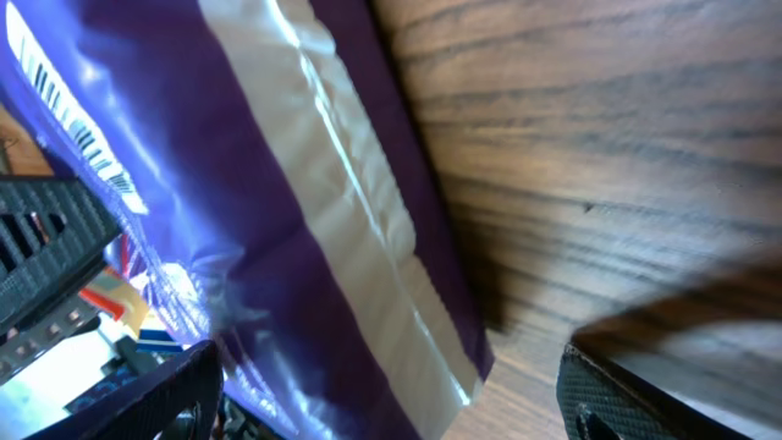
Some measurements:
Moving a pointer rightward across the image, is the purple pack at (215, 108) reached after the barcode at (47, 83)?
Yes

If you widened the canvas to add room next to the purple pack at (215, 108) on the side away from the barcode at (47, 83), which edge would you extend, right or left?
Right

